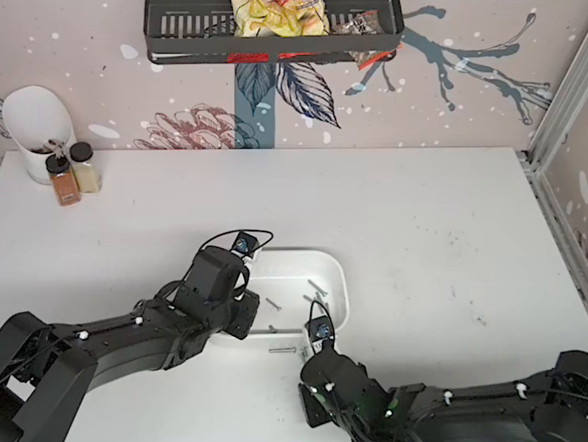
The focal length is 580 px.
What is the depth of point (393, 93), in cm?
118.8
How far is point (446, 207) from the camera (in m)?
1.161
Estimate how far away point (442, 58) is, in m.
1.135
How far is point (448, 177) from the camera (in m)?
1.210
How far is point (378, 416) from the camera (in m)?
0.706
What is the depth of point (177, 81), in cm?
116.2
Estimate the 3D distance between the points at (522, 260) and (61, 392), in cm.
89.9
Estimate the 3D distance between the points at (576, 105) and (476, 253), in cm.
36.9
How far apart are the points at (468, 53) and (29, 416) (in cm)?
101.8
